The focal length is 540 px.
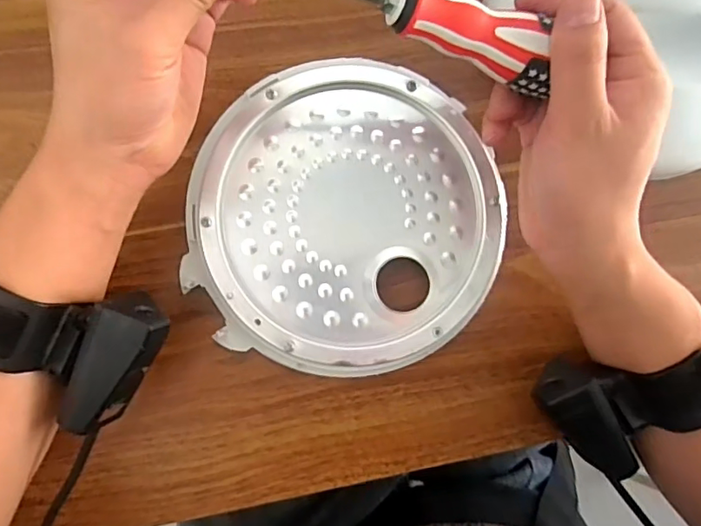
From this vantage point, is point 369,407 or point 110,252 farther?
point 369,407

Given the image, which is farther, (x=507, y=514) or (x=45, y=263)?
(x=507, y=514)

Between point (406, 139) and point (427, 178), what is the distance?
0.028 m

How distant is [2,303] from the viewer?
0.243 m

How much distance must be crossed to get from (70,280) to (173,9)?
13.8cm

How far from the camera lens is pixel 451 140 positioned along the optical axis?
0.342 metres

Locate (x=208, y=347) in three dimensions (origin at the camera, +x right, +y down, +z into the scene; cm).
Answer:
(-8.8, 5.2, 33.8)

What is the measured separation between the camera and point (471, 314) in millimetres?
341

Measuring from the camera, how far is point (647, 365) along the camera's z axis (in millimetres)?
292

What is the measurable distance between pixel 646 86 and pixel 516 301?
15.2 centimetres

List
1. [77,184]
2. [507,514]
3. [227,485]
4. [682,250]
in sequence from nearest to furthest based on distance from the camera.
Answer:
[77,184] < [227,485] < [682,250] < [507,514]

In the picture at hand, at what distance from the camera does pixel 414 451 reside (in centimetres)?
34.4

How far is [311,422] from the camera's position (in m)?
0.340

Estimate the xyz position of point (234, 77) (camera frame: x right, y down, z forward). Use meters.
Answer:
(-0.077, -0.123, 0.347)

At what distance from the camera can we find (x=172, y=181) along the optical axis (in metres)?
0.341

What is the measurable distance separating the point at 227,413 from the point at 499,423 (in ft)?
0.555

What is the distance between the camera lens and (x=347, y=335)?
0.332 m

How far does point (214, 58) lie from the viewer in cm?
34.5

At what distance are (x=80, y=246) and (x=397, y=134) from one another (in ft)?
0.643

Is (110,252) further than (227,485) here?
No

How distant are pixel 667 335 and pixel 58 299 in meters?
0.305

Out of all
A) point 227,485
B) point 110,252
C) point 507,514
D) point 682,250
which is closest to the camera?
point 110,252

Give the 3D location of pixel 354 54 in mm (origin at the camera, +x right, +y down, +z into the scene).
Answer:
(3, -140, 352)
